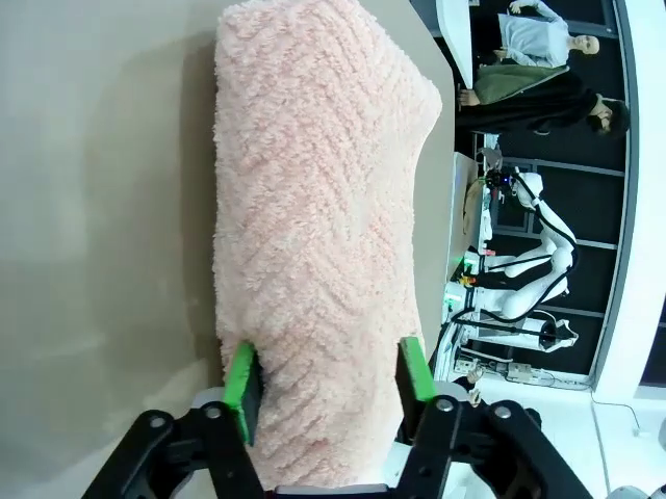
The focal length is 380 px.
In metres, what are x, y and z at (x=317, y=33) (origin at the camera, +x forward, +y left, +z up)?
(0.124, 0.005, 0.083)

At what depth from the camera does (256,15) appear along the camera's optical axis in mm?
121

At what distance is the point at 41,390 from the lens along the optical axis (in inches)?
3.28

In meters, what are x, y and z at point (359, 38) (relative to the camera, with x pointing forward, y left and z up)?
(0.133, -0.011, 0.086)

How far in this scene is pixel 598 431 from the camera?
3.206 metres

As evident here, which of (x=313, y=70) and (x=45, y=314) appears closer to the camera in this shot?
(x=45, y=314)

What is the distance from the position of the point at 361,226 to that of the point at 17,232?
4.96 inches

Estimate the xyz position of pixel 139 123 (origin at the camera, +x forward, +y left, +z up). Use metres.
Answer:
(0.109, 0.064, 0.044)

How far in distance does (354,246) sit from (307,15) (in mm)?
95

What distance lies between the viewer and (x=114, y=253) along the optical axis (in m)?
0.108

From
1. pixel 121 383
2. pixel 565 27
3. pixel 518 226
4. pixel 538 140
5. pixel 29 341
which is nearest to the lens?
pixel 29 341

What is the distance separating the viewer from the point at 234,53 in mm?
124

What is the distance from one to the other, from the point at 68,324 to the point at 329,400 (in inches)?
4.28

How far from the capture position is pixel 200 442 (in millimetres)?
91

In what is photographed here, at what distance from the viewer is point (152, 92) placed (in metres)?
0.110

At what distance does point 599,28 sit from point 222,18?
5.223 m

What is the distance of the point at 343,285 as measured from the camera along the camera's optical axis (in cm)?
15.1

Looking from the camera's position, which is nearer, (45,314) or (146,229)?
(45,314)

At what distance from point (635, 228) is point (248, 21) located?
4.664m

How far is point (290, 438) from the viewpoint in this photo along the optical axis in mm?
154

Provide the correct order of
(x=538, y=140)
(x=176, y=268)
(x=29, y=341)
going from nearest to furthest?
(x=29, y=341), (x=176, y=268), (x=538, y=140)

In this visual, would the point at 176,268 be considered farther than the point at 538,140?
No

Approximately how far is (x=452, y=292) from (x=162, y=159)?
1756mm
